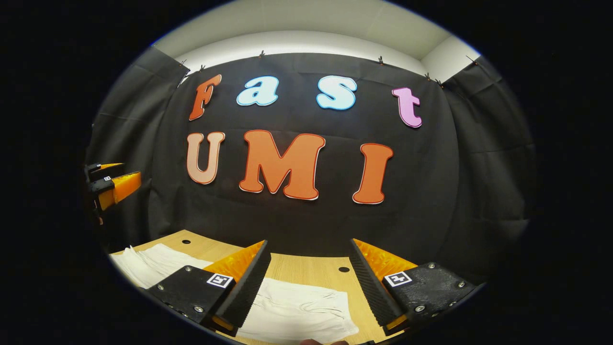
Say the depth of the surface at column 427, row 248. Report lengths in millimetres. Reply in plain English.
582 millimeters, roughly.
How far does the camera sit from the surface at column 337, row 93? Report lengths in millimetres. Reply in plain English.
Approximately 546 millimeters.
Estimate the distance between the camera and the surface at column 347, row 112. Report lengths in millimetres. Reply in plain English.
Maybe 556 millimeters.
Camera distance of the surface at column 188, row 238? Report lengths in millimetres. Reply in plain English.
It's 723 millimeters away.
